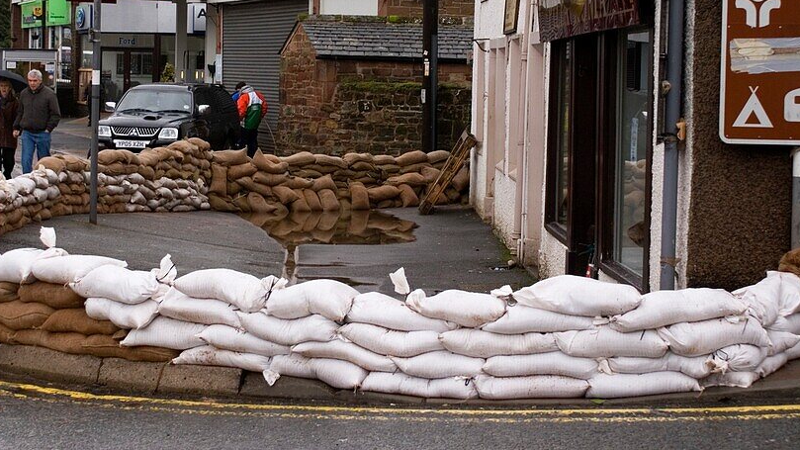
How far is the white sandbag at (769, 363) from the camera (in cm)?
736.9
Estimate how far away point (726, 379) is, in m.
7.18
